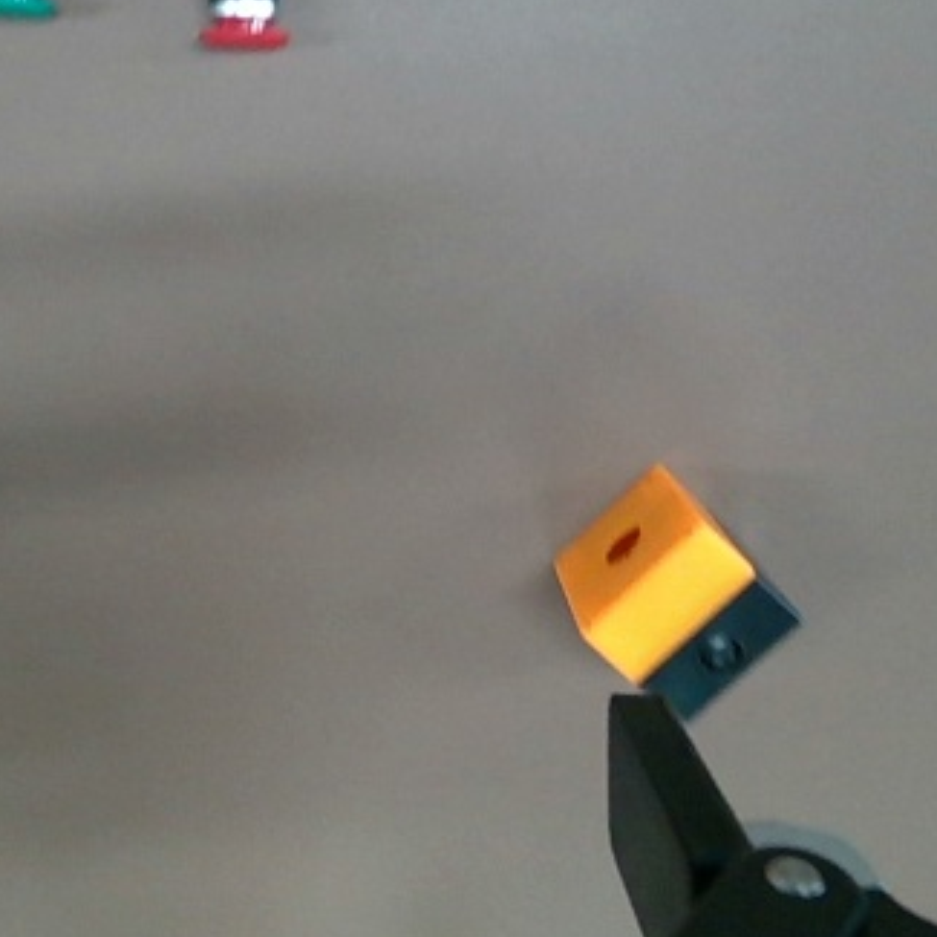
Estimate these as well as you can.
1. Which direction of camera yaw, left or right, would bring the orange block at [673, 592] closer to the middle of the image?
right
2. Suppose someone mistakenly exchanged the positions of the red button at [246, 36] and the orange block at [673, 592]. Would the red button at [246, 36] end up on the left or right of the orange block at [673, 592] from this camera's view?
right
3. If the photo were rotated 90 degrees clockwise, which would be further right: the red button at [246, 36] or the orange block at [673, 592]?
the red button
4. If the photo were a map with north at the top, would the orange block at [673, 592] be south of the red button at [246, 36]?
yes
